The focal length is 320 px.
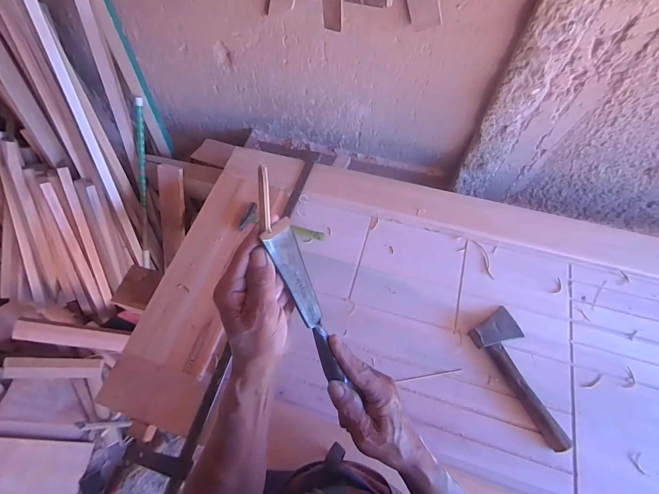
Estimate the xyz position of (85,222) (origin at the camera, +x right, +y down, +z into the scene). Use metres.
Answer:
(-0.873, -0.087, 1.157)

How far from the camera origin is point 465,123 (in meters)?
0.932

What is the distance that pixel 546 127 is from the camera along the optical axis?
84.7 centimetres

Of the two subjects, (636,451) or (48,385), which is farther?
(48,385)

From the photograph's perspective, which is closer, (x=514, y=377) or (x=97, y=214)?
(x=514, y=377)

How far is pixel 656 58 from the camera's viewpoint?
0.660 meters

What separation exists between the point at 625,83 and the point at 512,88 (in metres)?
0.227

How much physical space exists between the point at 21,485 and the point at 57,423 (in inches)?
7.89

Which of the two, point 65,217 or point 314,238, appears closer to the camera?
point 314,238

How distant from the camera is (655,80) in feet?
2.283

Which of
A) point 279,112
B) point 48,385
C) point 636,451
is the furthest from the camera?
point 48,385

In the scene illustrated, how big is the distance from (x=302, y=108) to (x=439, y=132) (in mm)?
438

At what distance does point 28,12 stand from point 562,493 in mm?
1585

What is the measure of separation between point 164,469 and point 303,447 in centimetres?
28.9

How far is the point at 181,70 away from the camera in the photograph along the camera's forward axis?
41.05 inches

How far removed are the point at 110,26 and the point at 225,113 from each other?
37.6 cm

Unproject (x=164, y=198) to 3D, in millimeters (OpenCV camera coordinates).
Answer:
(-546, -160, 1072)

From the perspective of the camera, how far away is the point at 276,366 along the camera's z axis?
12.65 inches

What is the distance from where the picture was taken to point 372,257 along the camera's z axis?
0.863 metres

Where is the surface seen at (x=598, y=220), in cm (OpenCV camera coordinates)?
(91.3, -8.9, 110.0)

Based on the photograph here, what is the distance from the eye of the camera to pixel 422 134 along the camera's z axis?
3.276 feet

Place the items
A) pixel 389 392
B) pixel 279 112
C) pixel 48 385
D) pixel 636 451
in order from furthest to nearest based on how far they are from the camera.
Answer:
pixel 48 385, pixel 279 112, pixel 636 451, pixel 389 392

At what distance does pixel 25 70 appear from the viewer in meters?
0.967
